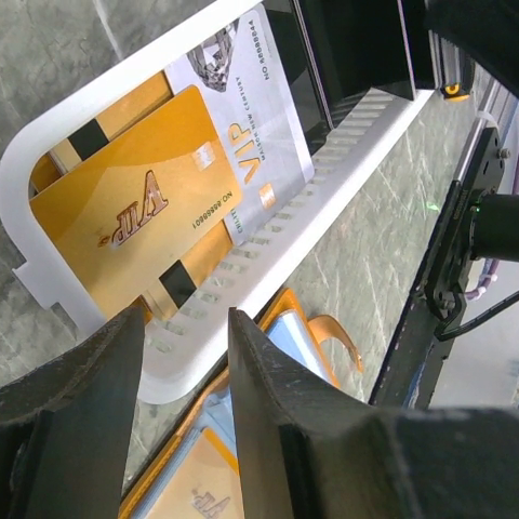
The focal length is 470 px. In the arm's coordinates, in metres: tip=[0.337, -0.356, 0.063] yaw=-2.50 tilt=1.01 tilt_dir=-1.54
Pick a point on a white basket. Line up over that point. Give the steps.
White basket: at (14, 174)
Spot straight below the gripper: (123, 300)
Offset right in the picture ≈ -0.045 m
Offset up in the picture ≈ 0.044 m
Picture right, in the arm's axes = (cos(yaw), sin(yaw)) = (cos(-2.50), sin(-2.50)) = (-0.801, -0.598)
Picture up, in the arm's axes = (-sin(yaw), cos(yaw)) = (0.598, -0.801)
Move = offset right * picture right + offset up * picture up = -0.045 * (-0.801, -0.598) + 0.044 * (0.598, -0.801) = (0.062, -0.008) m
Goal = tip + move = (0.337, -0.356) + (0.062, -0.008) = (0.399, -0.364) m
Distance to move = sqrt(0.062^2 + (-0.008)^2) = 0.063 m
Lined up before moving (within 0.02 m)? 0.063 >= 0.02, so no
